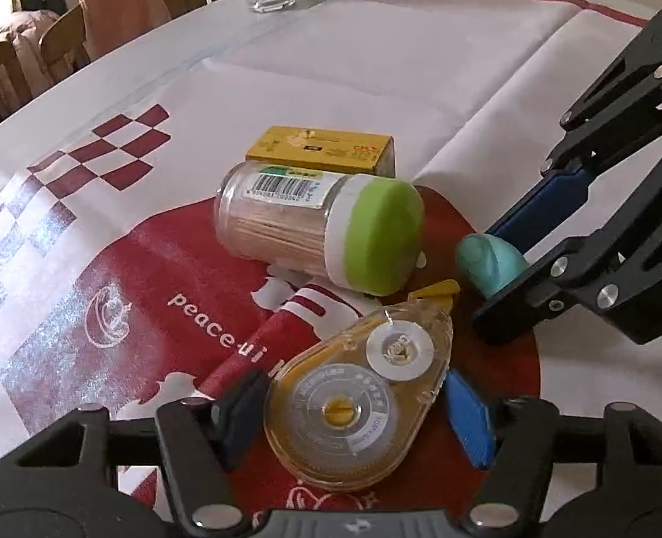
sensor-to-correction tape dispenser seen at (359, 397) distance - 5.6 inches
sensor-to-spot at (558, 94) distance - 11.5 inches
sensor-to-spot at (79, 39) distance - 30.7 inches
sensor-to-spot at (387, 496) distance - 5.4 inches
sensor-to-spot at (475, 424) distance - 4.3 inches
sensor-to-spot at (658, 18) distance - 5.5 inches
sensor-to-spot at (148, 441) distance - 3.5 inches
